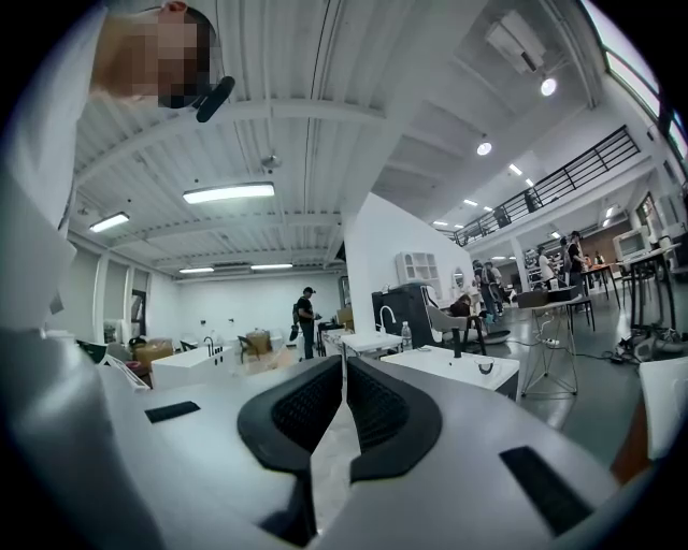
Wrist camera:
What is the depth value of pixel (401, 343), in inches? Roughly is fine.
57 in.
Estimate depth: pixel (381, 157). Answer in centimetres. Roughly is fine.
144 cm.
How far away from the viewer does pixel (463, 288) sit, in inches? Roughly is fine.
142 in.
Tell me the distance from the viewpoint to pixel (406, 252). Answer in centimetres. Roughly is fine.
322 cm.
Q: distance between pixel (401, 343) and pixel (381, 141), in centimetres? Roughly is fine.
194 cm.
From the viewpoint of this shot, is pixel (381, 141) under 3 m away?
Yes.
